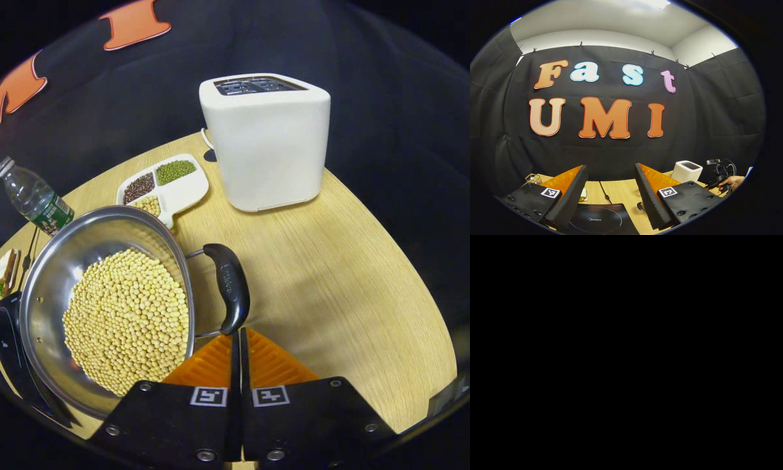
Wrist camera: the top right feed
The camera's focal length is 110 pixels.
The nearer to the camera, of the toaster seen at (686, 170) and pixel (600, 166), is the toaster seen at (686, 170).
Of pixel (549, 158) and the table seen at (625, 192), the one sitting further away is pixel (549, 158).
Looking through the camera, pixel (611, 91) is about 85 cm away.
